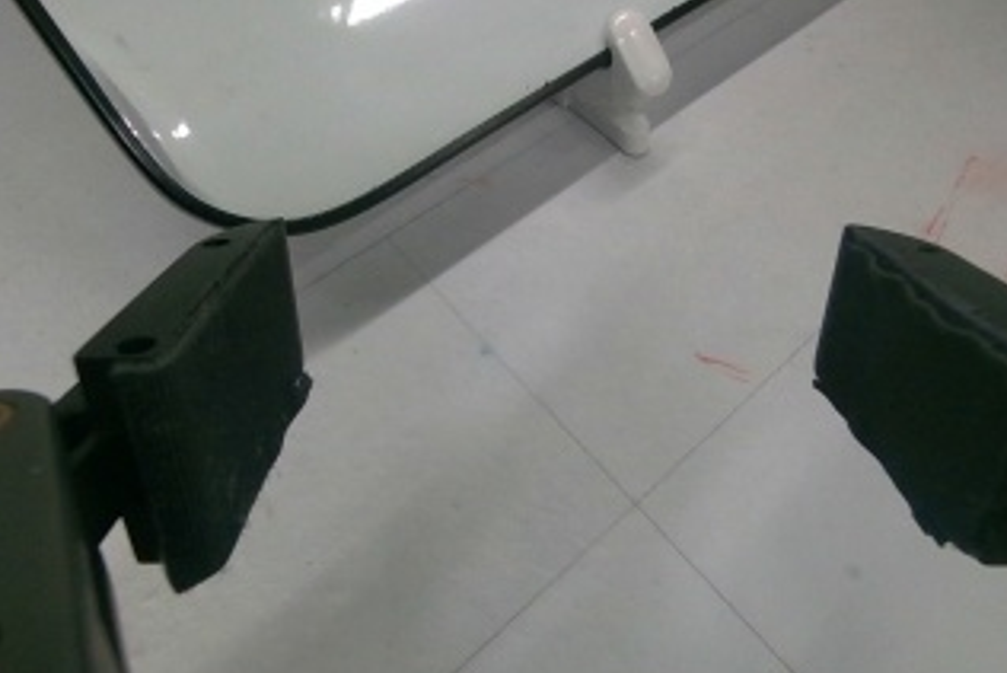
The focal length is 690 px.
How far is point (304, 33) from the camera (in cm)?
14.3
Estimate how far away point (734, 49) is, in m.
0.228
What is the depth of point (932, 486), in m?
0.083
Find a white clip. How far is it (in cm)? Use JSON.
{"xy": [610, 97], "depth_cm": 19.0}
